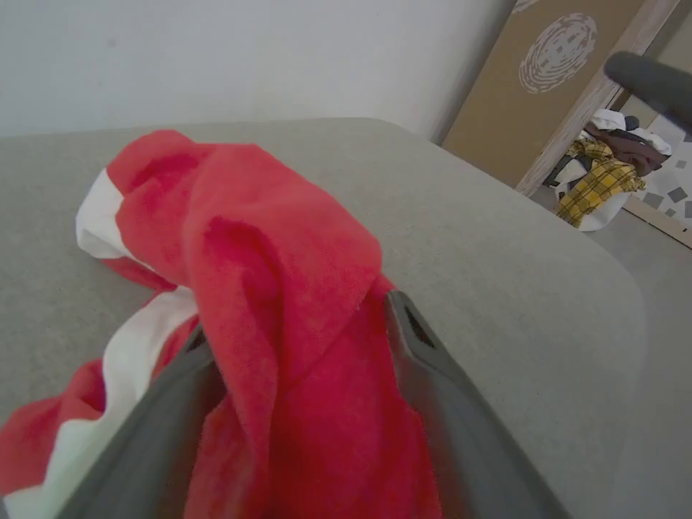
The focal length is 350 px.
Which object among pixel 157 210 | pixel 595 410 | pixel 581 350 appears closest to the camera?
pixel 157 210

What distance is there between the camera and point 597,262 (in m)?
0.41

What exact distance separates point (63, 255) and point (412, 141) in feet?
1.59

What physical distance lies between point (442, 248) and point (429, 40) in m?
0.68

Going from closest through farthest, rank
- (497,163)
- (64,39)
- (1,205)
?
(1,205) → (64,39) → (497,163)

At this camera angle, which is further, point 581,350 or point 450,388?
point 581,350

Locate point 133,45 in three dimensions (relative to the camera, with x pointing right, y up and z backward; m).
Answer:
(-0.258, 0.262, -0.406)

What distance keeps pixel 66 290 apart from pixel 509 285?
1.019 feet

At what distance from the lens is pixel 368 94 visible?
76.6 cm

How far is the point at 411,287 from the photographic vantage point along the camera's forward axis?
25.6 centimetres

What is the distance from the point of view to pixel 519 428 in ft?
0.69

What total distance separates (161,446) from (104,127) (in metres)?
0.52

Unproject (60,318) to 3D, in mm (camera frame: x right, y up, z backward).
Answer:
(-127, -27, -150)

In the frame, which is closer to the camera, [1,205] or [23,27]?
[1,205]

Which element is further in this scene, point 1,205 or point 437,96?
point 437,96

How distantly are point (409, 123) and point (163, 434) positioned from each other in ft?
3.26

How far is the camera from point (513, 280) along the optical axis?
1.054 feet

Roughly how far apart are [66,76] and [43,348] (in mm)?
398

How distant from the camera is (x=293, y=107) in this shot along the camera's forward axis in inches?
25.46

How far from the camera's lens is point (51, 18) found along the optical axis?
33.7 centimetres

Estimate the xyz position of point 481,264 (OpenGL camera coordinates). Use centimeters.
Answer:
(11.7, -0.4, -31.9)

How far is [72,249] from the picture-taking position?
0.18 m

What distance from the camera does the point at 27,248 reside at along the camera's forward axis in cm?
17.3
